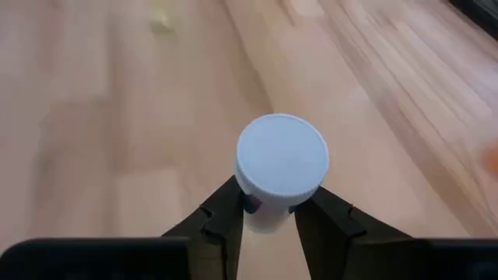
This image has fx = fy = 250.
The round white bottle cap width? 27mm
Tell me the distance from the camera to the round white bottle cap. 75mm
